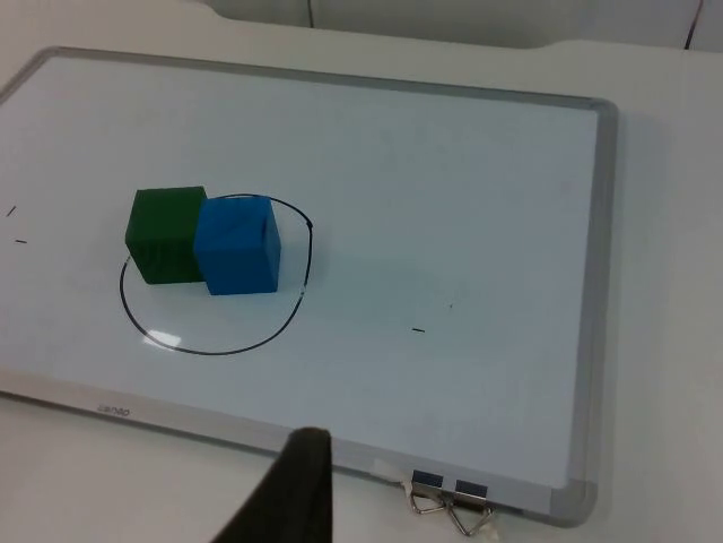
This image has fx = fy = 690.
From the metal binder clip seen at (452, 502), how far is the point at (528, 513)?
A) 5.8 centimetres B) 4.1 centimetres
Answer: B
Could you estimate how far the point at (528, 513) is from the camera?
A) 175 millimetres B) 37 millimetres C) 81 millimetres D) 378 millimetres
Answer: D
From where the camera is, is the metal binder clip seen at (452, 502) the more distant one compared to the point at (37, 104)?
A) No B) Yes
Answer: A
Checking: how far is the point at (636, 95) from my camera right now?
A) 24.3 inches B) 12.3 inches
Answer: A
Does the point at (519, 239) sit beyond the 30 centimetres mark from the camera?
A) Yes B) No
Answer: A
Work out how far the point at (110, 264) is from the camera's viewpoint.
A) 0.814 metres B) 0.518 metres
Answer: B
